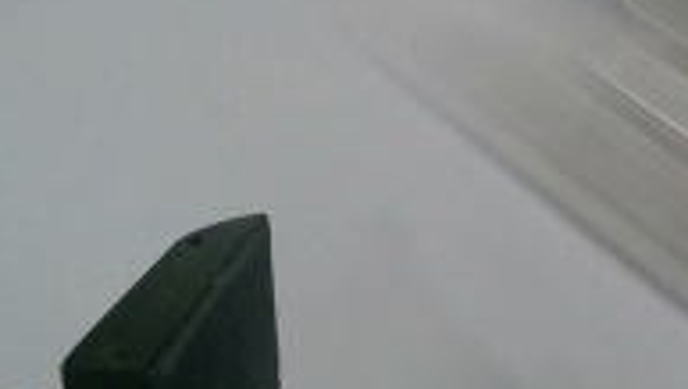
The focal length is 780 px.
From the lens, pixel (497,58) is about 0.209 m away.
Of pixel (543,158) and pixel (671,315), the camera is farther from pixel (543,158).
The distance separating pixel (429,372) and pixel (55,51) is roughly 0.145 m.
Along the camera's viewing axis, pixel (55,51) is 0.234 m out.
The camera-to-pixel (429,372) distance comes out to 0.159 m.
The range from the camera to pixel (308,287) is 0.176 m.
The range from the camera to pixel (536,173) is 0.185 m.
